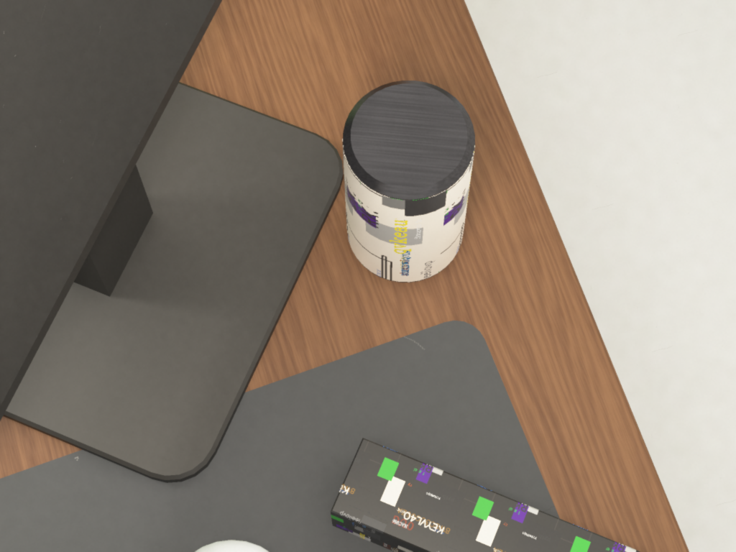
additional distance the point at (x=651, y=192) beyond the point at (x=543, y=418):
808 mm.
the can at (x=407, y=179) depth value:
723 mm.
the point at (x=670, y=49) distance to camera:
1677 mm.
sensor-to-point at (x=433, y=165) distance:
725 mm.
the point at (x=326, y=28) depth value:
894 mm.
camera range to the point at (x=67, y=305):
818 mm.
